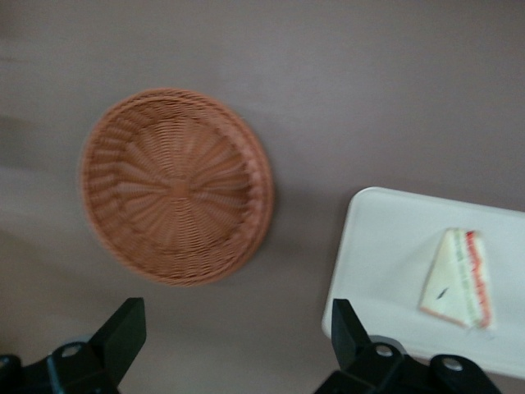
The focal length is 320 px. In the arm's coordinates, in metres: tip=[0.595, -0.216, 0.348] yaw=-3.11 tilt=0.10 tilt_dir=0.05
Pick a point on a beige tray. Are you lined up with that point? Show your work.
Beige tray: pixel (385, 246)
Going straight down, the gripper lands at: (278, 198)
Offset right in the image ~ 0.169 m
Offset up in the image ~ -0.077 m
Image right, in the arm's axes = (cos(yaw), sin(yaw)) = (cos(-3.11), sin(-3.11)) = (-1.000, -0.032)
Image up, in the arm's axes = (-sin(yaw), cos(yaw)) = (0.032, -1.000)
Move = offset right * image right + offset up * image up = 0.169 * (-1.000, -0.032) + (-0.077) * (0.032, -1.000) = (-0.171, 0.072) m
New position = tip + move = (0.595, -0.216) + (-0.171, 0.072) = (0.424, -0.144) m
Length of the move = sqrt((-0.171)**2 + 0.072**2) = 0.186 m
Lined up (within 0.02 m)? 0.186 >= 0.02, so no
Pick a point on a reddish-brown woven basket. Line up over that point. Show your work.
Reddish-brown woven basket: pixel (176, 185)
Going straight down, the gripper lands at: (278, 198)
Offset right in the image ~ -0.160 m
Offset up in the image ~ 0.021 m
Image right, in the arm's axes = (cos(yaw), sin(yaw)) = (cos(-3.11), sin(-3.11)) = (-1.000, -0.032)
Image up, in the arm's axes = (-sin(yaw), cos(yaw)) = (0.032, -1.000)
Move = offset right * image right + offset up * image up = -0.160 * (-1.000, -0.032) + 0.021 * (0.032, -1.000) = (0.161, -0.016) m
New position = tip + move = (0.595, -0.216) + (0.161, -0.016) = (0.756, -0.232) m
Length of the move = sqrt(0.161**2 + (-0.016)**2) = 0.162 m
Lined up before moving (within 0.02 m)? 0.162 >= 0.02, so no
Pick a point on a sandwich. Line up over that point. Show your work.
Sandwich: pixel (459, 279)
Going straight down, the gripper lands at: (278, 198)
Offset right in the image ~ 0.270 m
Offset up in the image ~ -0.118 m
Image right, in the arm's axes = (cos(yaw), sin(yaw)) = (cos(-3.11), sin(-3.11)) = (-1.000, -0.032)
Image up, in the arm's axes = (-sin(yaw), cos(yaw)) = (0.032, -1.000)
Move = offset right * image right + offset up * image up = 0.270 * (-1.000, -0.032) + (-0.118) * (0.032, -1.000) = (-0.274, 0.109) m
New position = tip + move = (0.595, -0.216) + (-0.274, 0.109) = (0.321, -0.107) m
Length of the move = sqrt((-0.274)**2 + 0.109**2) = 0.295 m
Lined up before moving (within 0.02 m)? 0.295 >= 0.02, so no
